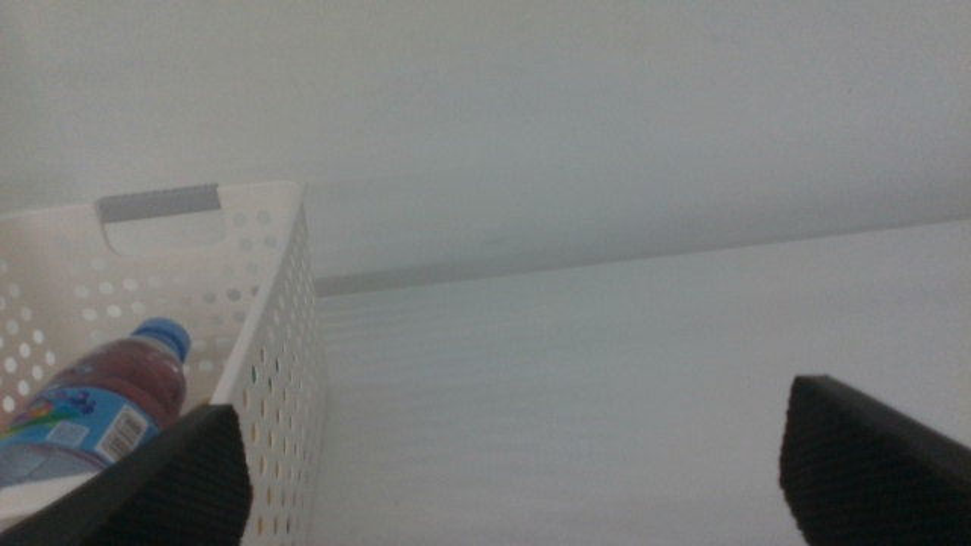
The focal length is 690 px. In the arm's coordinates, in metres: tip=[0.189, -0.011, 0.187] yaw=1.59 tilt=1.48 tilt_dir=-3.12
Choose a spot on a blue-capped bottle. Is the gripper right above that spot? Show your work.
Blue-capped bottle: pixel (93, 408)
Spot straight below the gripper: below the image
Offset right in the image ≈ -0.176 m
Offset up in the image ≈ 0.145 m
Image right, in the arm's axes = (cos(yaw), sin(yaw)) = (cos(1.59), sin(1.59)) = (-0.019, 1.000)
Image up, in the arm's axes = (-sin(yaw), cos(yaw)) = (-1.000, -0.019)
Move = offset right * image right + offset up * image up = -0.176 * (-0.019, 1.000) + 0.145 * (-1.000, -0.019) = (-0.142, -0.179) m
New position = tip + move = (0.189, -0.011) + (-0.142, -0.179) = (0.047, -0.190) m
Distance to move = sqrt((-0.142)^2 + (-0.179)^2) = 0.228 m
Lined up (within 0.02 m)? 0.228 >= 0.02, so no
